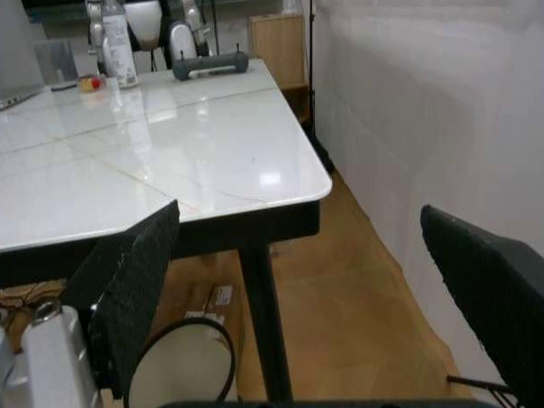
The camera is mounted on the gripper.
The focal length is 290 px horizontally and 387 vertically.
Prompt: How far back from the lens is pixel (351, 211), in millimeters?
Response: About 1730 mm.

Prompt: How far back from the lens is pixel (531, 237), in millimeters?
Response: About 641 mm.

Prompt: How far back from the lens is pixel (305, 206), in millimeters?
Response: About 315 mm.

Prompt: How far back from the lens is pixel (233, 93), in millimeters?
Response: About 659 mm.

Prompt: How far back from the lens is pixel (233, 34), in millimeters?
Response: About 2379 mm.

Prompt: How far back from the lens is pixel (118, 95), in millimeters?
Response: About 746 mm.

